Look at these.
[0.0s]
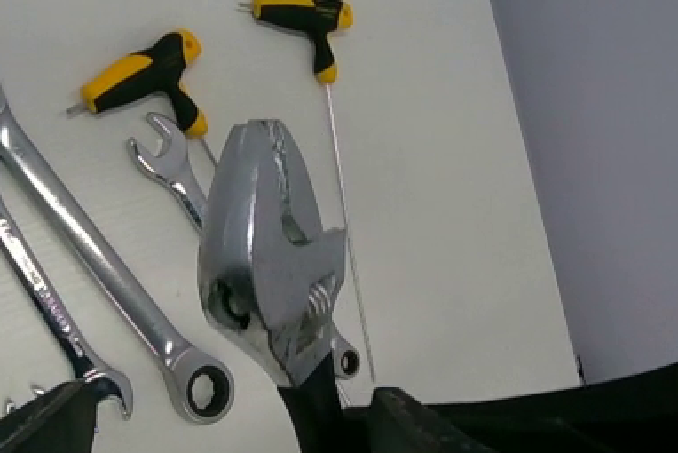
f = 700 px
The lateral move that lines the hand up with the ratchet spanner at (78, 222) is 3 inches left.
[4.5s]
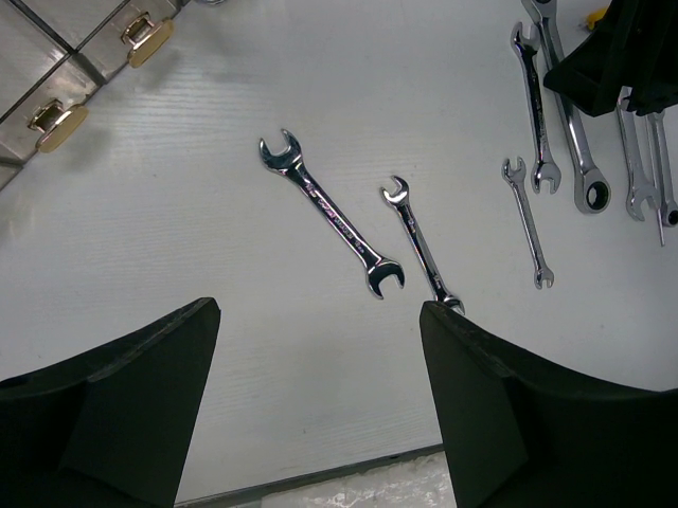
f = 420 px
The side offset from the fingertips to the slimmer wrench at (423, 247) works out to 3 inches right.
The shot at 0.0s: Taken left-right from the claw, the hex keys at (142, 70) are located 2 inches left.
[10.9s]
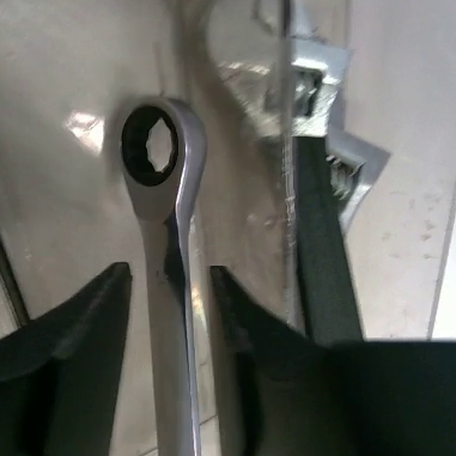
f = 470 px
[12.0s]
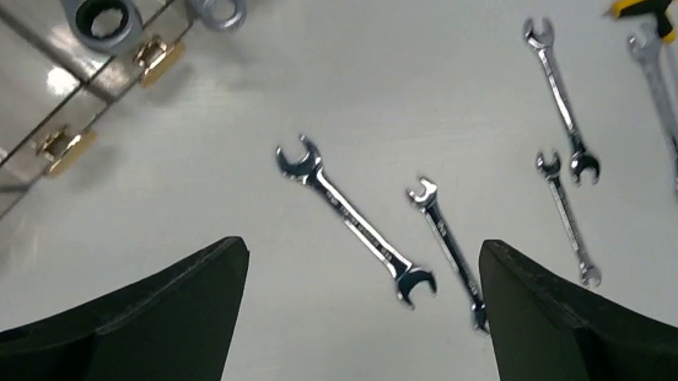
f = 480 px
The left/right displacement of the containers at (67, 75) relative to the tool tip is 8 inches left.
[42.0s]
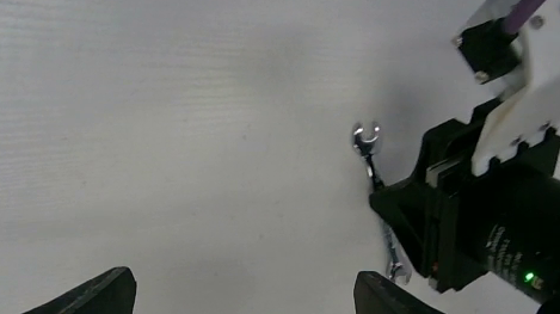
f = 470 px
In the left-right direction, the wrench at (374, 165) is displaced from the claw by 3 inches right.
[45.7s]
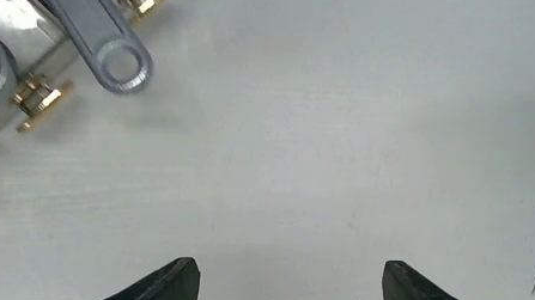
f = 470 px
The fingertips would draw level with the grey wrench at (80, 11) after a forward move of 5 inches.
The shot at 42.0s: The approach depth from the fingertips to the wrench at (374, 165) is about 7 inches.
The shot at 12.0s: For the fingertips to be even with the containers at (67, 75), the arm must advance 7 inches.
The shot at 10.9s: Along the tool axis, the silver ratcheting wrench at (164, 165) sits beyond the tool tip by 1 inch.
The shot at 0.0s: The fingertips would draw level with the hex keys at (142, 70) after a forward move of 10 inches.
